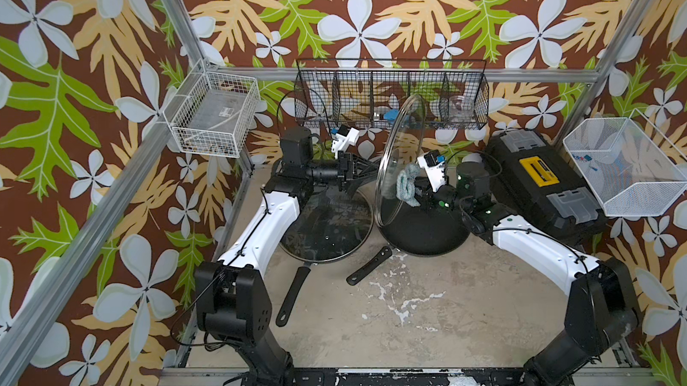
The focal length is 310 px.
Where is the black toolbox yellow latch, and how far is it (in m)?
(554, 194), 0.904 m
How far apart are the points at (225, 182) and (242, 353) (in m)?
0.72
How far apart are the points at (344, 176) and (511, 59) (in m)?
0.65
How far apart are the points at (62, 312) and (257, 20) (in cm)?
76.8
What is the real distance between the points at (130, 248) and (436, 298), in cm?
75.9
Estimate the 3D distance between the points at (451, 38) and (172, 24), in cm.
75.0
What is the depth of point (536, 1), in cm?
81.1
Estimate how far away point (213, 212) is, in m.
1.03
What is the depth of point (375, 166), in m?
0.70
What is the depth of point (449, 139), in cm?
117.5
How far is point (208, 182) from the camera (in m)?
0.99
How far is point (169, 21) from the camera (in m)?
0.81
